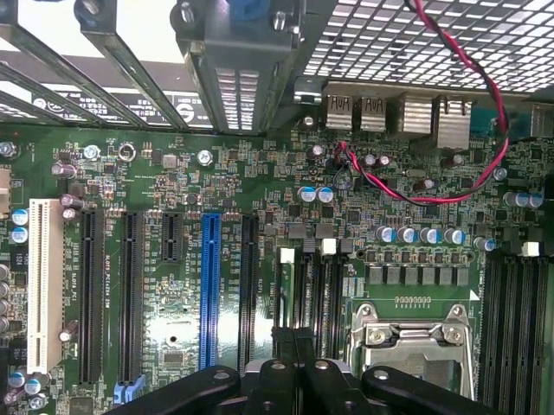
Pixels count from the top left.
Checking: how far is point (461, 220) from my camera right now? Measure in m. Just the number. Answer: 0.202
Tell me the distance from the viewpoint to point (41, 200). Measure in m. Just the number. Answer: 0.165
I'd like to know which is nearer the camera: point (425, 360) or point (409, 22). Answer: point (409, 22)
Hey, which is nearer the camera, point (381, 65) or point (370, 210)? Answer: point (381, 65)
